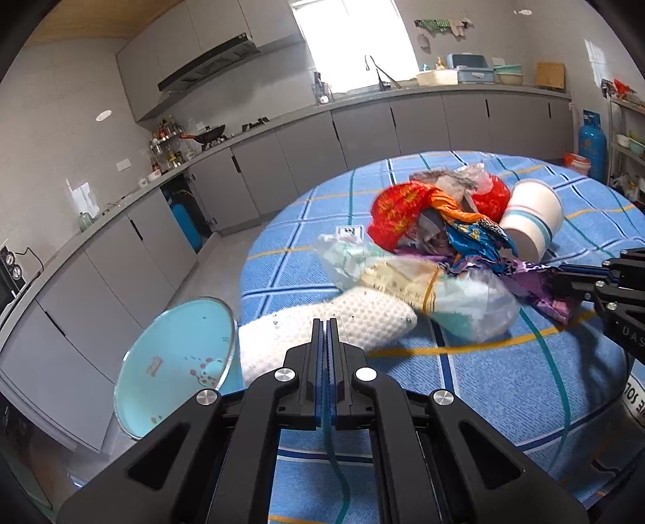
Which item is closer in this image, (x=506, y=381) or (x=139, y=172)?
(x=506, y=381)

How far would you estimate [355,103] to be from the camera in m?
1.48

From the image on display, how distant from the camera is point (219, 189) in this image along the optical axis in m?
1.89

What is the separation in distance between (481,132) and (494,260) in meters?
2.06

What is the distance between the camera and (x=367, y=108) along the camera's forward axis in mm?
1494

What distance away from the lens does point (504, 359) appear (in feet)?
0.40

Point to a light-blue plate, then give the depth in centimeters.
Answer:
(173, 362), 33.8 centimeters

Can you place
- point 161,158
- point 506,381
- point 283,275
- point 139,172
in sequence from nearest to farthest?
point 506,381 < point 283,275 < point 139,172 < point 161,158

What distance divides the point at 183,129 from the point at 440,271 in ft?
9.30

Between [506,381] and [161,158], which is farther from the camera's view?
[161,158]

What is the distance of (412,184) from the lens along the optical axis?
20.6 centimetres

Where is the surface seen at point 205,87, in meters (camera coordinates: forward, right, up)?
(1.807, -1.172, 1.768)

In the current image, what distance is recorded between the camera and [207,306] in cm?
32.3

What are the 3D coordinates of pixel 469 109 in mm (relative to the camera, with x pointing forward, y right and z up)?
(1398, 1137, 1201)

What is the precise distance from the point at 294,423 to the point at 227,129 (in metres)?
2.61

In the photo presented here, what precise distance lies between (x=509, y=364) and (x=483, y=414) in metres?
0.04

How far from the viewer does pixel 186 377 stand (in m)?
0.35

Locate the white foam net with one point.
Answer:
(296,328)

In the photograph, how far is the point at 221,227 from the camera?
211.9 cm
